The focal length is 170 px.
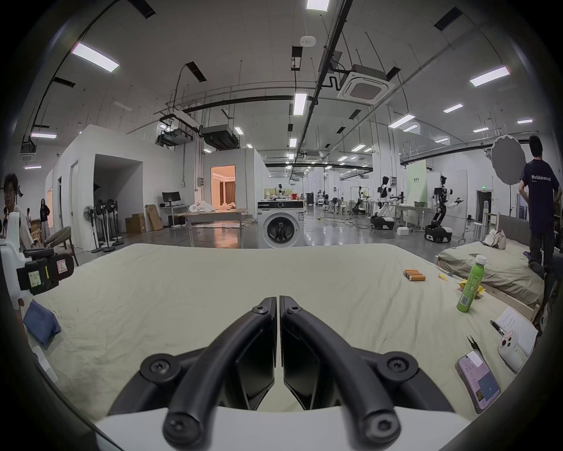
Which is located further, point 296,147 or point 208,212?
point 296,147

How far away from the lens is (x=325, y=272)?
0.66 m

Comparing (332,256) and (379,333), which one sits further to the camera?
(332,256)

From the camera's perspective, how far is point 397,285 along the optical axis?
488 mm

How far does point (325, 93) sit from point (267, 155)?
4440mm

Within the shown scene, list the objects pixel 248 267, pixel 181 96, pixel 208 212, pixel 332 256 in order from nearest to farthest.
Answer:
pixel 248 267 < pixel 332 256 < pixel 208 212 < pixel 181 96

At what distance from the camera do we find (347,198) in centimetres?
763.2

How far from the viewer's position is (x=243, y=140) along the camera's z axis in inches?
323.51

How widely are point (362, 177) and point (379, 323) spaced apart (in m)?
8.54

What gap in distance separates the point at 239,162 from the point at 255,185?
3.927 feet

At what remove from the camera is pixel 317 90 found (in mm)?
3121

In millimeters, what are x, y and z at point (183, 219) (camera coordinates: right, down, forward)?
(-3636, -254, 5504)

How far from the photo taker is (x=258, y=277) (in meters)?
0.63

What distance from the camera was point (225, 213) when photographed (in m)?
2.00

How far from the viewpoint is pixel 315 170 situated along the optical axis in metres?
7.74

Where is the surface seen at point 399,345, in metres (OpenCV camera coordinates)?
(0.261, 0.262, 0.243)

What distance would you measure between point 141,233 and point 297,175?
22.679 ft

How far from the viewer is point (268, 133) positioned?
804.1 cm

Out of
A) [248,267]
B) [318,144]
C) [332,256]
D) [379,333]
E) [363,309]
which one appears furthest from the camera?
[318,144]

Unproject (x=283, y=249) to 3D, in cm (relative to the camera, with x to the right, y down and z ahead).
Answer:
(1.2, 14.0, 97.6)

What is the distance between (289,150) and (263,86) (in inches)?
150.46

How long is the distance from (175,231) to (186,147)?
3.61 metres

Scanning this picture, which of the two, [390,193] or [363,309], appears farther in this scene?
[390,193]
